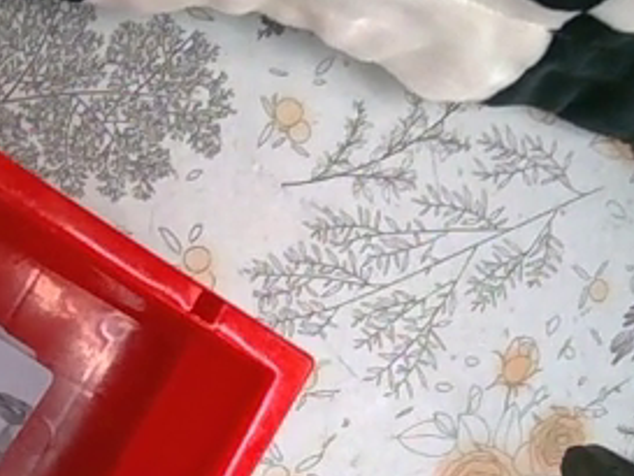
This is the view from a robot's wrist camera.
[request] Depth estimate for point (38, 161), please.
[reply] 32.0 centimetres
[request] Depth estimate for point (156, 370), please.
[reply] 31.4 centimetres
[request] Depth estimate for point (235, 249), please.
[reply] 34.6 centimetres
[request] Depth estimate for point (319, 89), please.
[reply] 36.0 centimetres
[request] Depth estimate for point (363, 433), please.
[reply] 36.5 centimetres
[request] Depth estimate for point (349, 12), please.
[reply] 31.4 centimetres
